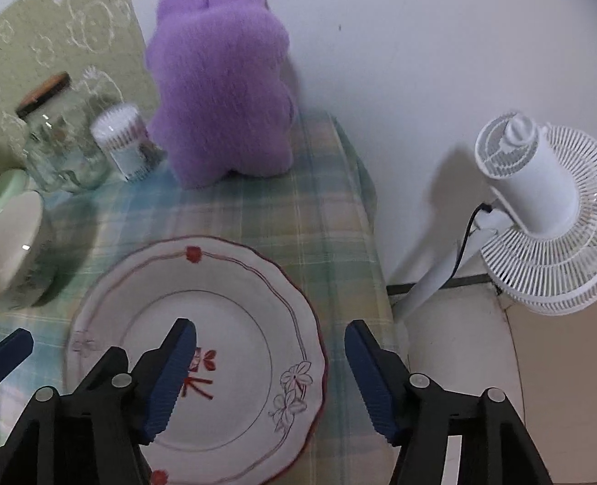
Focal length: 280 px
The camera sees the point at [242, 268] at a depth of 7.1 inches.
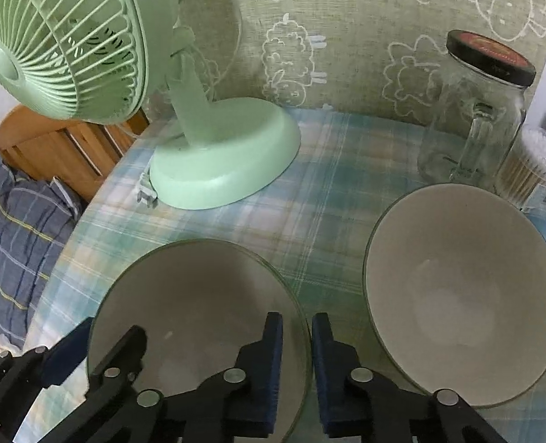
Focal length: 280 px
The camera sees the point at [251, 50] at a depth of 11.3 inches.
